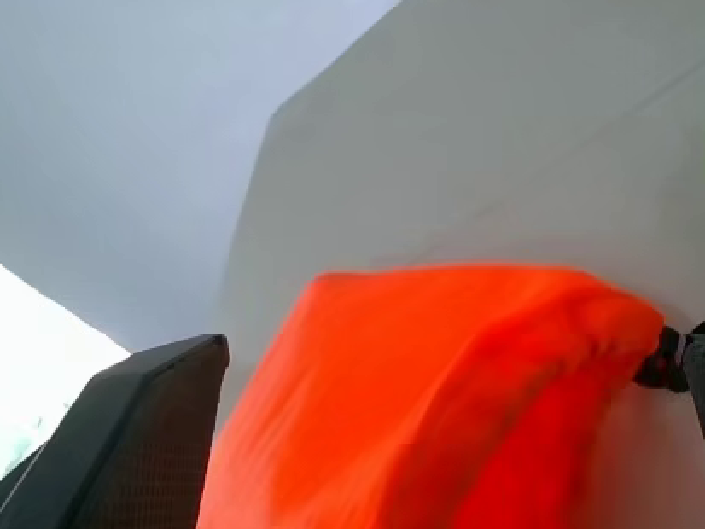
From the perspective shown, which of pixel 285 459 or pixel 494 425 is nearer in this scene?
pixel 494 425

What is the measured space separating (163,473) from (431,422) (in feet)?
0.28

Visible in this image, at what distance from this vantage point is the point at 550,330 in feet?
0.52

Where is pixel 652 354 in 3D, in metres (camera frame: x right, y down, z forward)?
(0.079, 0.023, 0.171)

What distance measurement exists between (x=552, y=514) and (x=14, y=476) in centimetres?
13.0

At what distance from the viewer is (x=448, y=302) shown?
0.21 metres

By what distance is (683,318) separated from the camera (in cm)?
17.9

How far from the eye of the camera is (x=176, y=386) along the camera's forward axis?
0.273 feet

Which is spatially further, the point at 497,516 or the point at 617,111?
the point at 617,111

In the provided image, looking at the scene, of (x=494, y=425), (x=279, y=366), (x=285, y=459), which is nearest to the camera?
(x=494, y=425)

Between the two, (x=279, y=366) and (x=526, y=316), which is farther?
(x=279, y=366)

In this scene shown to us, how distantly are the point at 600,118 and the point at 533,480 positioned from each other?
0.561ft

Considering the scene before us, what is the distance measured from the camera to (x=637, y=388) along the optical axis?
0.17 meters

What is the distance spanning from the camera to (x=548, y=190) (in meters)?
0.27

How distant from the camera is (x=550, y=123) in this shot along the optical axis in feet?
0.99

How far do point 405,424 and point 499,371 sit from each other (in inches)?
1.00

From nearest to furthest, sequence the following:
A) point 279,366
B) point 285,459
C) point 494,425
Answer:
point 494,425, point 285,459, point 279,366

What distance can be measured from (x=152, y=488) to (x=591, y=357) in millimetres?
116

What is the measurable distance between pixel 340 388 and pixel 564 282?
7.5 centimetres

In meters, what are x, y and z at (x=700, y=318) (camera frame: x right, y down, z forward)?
(0.094, 0.014, 0.175)

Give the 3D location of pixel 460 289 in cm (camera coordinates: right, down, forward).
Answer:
(3.3, 0.8, 20.8)

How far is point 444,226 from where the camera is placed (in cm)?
31.7

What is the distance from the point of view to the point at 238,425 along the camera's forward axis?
245mm
